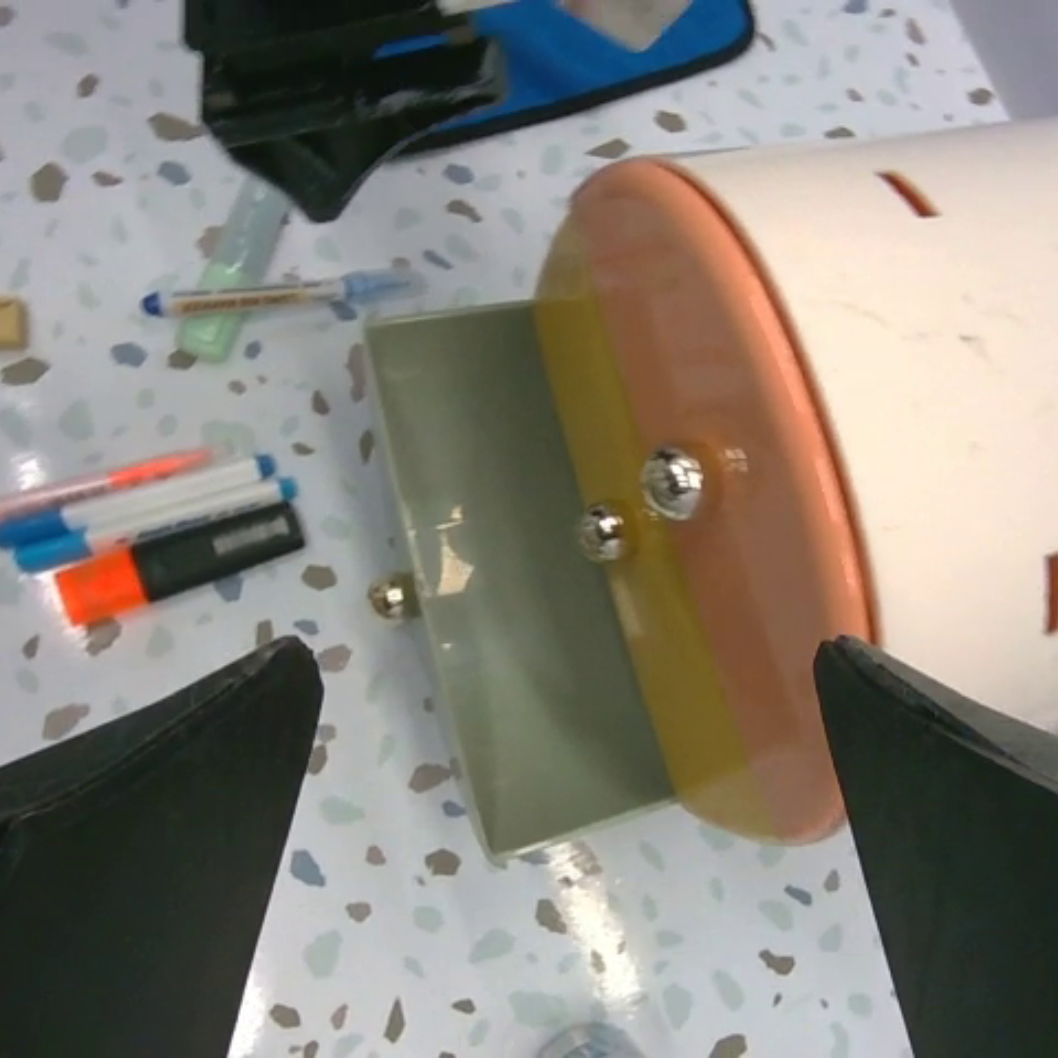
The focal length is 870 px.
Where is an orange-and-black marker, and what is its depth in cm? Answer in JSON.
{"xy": [162, 567], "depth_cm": 38.2}
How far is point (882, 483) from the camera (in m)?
0.20
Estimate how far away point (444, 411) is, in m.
0.35
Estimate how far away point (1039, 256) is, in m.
0.23
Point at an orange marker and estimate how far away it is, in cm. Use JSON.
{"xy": [155, 468], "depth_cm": 39.8}
